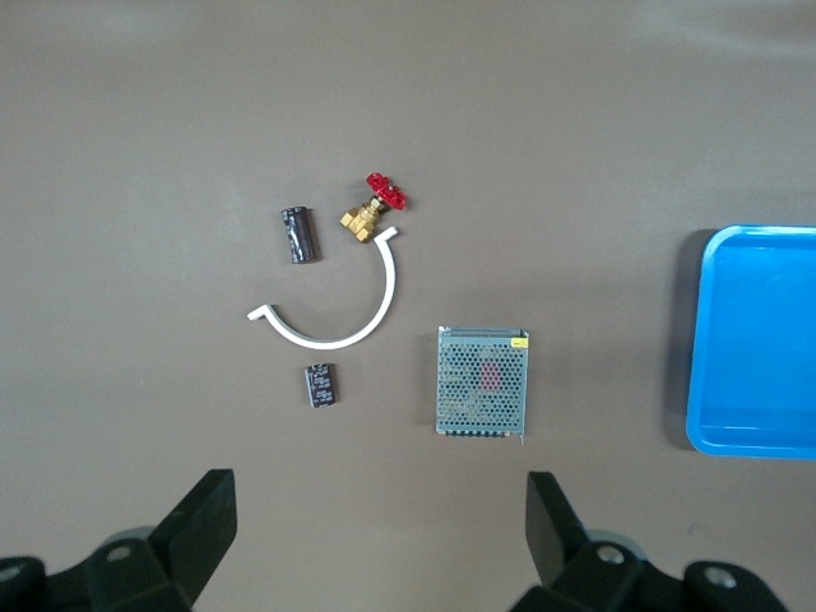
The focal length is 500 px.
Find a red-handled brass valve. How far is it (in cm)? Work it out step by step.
Location: (361, 219)
Edge pixels: (348, 229), (393, 184)
Apparent span = sqrt((393 - 348)**2 + (229 - 184)**2) = 64 px
True span ~ 7.1 cm
Distance = focal length * true span / apparent span = 500 * 7.1 / 64 = 55.5 cm
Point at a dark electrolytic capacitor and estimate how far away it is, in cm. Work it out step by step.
Location: (296, 217)
Edge pixels: (293, 207), (306, 261)
Apparent span = sqrt((306 - 293)**2 + (261 - 207)**2) = 56 px
True span ~ 6.3 cm
Distance = focal length * true span / apparent span = 500 * 6.3 / 56 = 56.2 cm
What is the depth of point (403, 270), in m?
0.583
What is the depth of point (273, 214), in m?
0.581
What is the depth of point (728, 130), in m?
0.554
